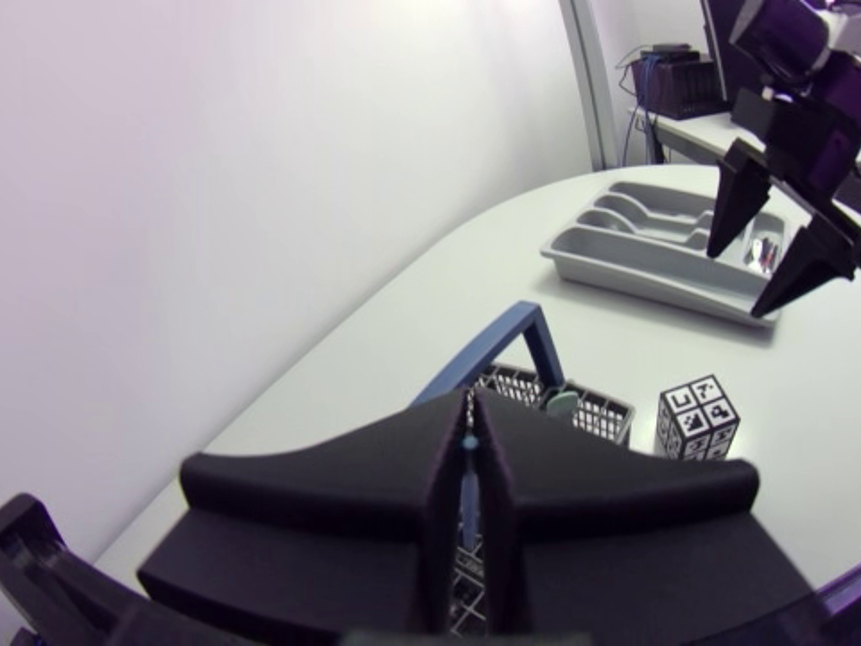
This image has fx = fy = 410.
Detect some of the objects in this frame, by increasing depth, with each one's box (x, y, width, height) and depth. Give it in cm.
1. gray wire basket: [450, 364, 183, 273], 29.6 cm
2. black and white marker cube: [657, 375, 82, 84], 30.5 cm
3. gray cutlery tray: [542, 181, 247, 146], 55.9 cm
4. computer monitor: [701, 0, 126, 106], 88.1 cm

